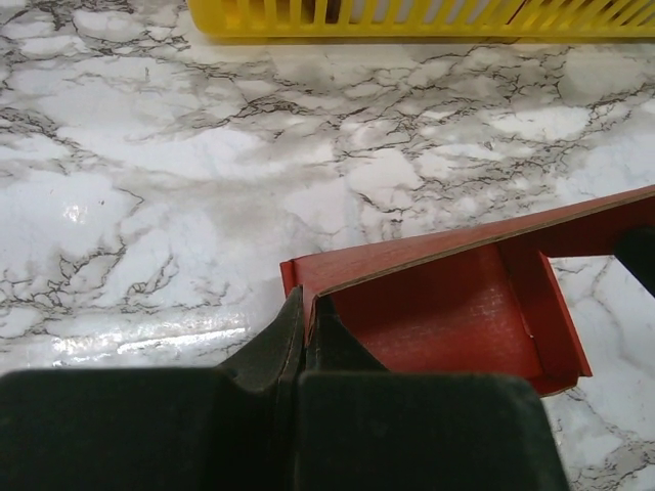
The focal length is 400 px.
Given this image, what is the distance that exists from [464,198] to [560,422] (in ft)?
0.432

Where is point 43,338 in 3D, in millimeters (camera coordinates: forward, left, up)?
(184, 133, -41)

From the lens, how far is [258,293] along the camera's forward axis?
205 millimetres

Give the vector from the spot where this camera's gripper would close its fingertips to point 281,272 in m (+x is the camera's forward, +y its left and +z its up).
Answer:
(0.057, 0.018, 0.007)

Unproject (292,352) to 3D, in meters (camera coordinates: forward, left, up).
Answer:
(0.089, 0.008, -0.023)

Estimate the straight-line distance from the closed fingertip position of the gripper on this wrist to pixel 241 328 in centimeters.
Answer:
6.5

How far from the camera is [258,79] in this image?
24.2 centimetres

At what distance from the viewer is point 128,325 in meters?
0.191

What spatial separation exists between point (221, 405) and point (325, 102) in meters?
0.231

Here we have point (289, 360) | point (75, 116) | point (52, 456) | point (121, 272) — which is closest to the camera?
point (52, 456)

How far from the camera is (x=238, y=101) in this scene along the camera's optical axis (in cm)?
23.6

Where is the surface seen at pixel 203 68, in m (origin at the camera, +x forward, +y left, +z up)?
(0.239, 0.076, 0.110)

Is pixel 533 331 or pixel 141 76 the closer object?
pixel 533 331

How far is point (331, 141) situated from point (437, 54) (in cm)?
10.4

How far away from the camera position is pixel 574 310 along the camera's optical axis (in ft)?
0.750

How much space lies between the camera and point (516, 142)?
0.258 m

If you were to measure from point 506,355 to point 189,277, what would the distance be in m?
0.167

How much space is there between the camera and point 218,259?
207 mm

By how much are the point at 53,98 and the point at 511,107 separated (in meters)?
0.278

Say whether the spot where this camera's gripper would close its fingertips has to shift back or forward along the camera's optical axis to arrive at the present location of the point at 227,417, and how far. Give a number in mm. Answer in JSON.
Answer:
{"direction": "back", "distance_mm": 107}

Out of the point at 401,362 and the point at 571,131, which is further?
the point at 571,131

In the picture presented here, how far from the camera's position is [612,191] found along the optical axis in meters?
0.257

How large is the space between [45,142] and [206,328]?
0.133 metres

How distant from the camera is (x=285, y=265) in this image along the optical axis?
0.207 m

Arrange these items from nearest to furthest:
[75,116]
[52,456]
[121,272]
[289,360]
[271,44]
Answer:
[52,456] → [289,360] → [121,272] → [75,116] → [271,44]

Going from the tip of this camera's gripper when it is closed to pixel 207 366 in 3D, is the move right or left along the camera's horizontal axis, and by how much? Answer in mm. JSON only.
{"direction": "left", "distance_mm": 52}

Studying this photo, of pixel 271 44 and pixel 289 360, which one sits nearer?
pixel 289 360
